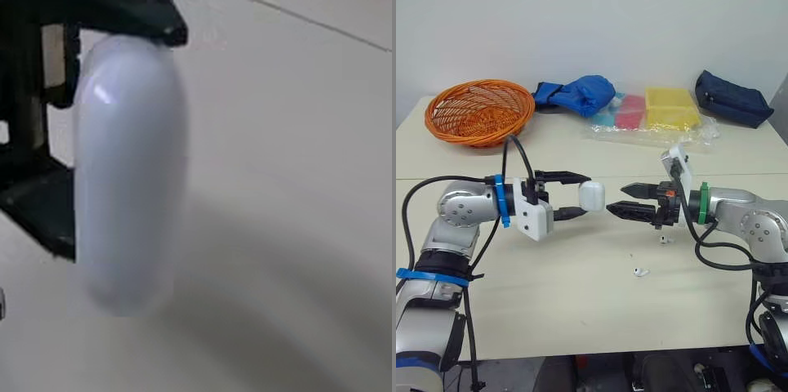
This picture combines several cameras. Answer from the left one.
What is the real-world size of the case located at 127,170 at its longest? Give it in cm. Number only. -> 5.4
Could you tell me the width of the case located at 127,170? Give it in cm. Number only. -> 2.1
I want to know how far the case located at 127,170 is from the camera. Give it in cm. Number only. -> 11.7
